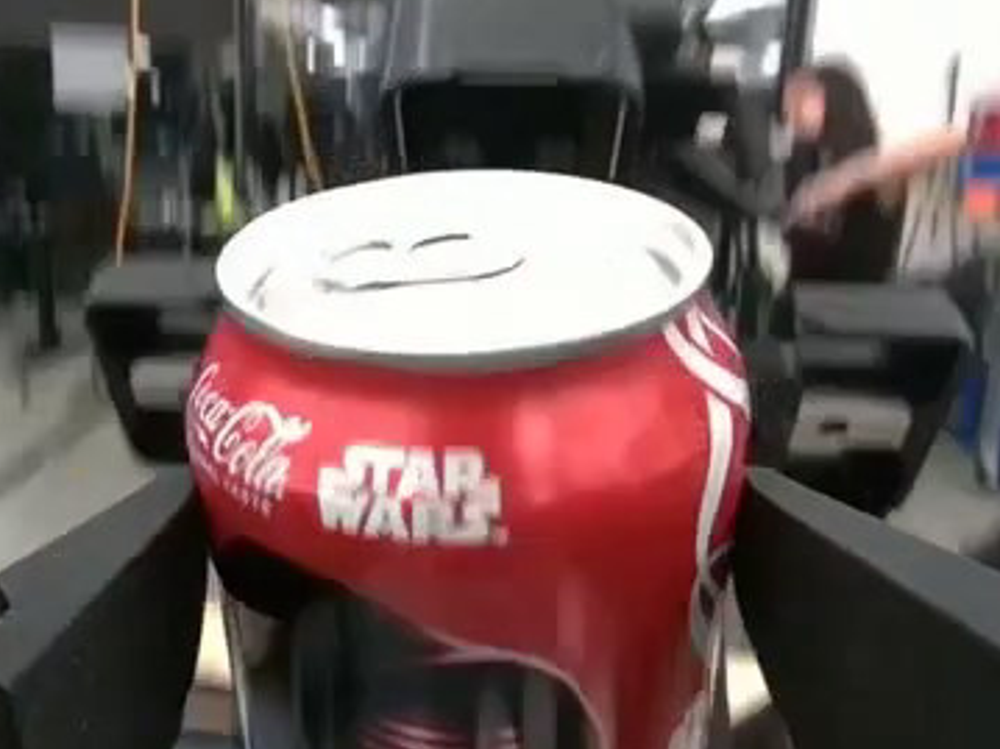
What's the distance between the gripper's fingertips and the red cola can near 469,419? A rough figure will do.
3cm

